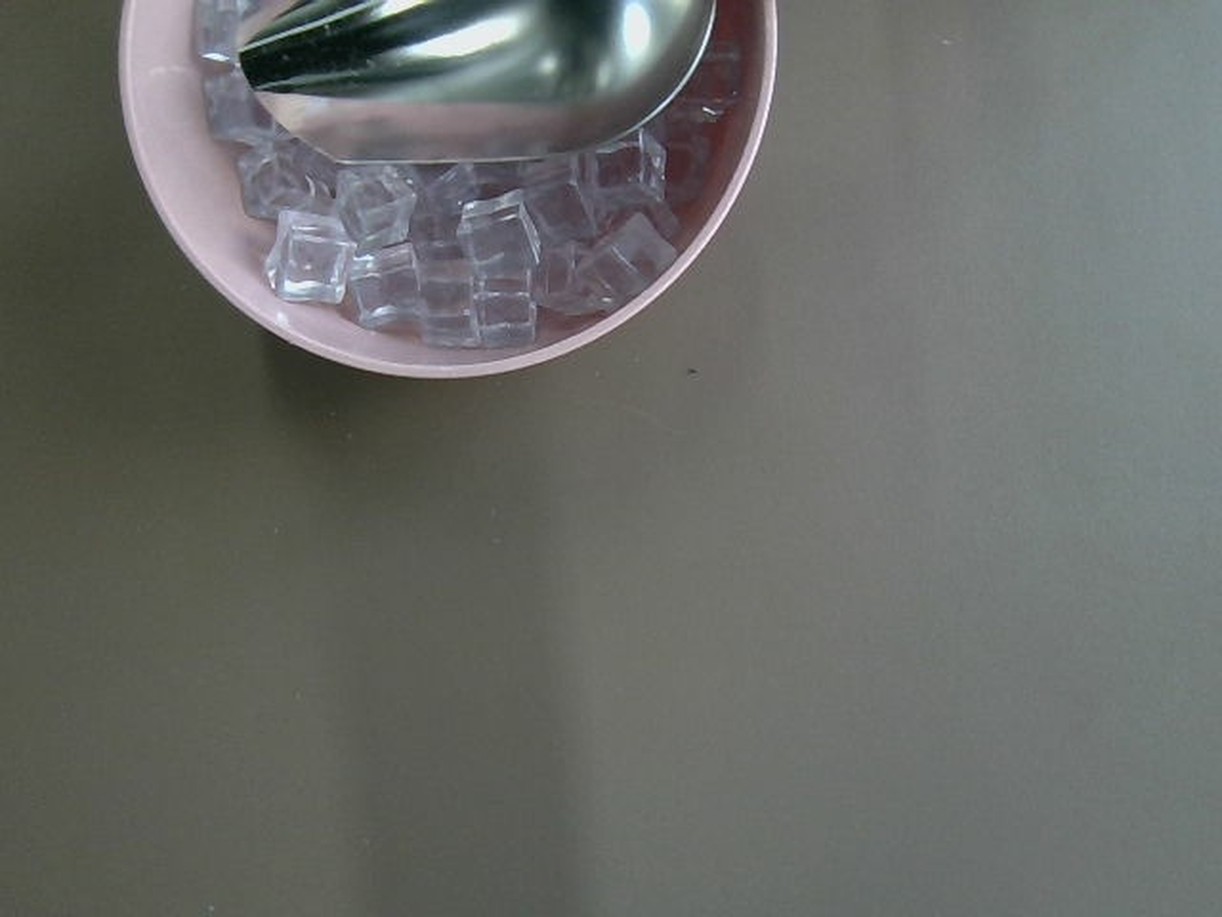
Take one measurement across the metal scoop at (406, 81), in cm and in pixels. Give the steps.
True span ≈ 13.6 cm
Endpoints: (251, 81), (684, 81)
Apparent span = 684 − 251 = 433 px
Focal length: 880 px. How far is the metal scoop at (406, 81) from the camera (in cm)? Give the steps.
Depth = focal length × true span / apparent span = 880 × 13.6 / 433 = 27.6 cm
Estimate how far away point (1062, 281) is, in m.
0.348
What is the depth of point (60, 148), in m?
0.371
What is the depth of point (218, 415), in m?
0.366
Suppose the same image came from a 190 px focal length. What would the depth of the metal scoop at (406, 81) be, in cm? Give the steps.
Depth = focal length × true span / apparent span = 190 × 13.6 / 433 = 6.0 cm
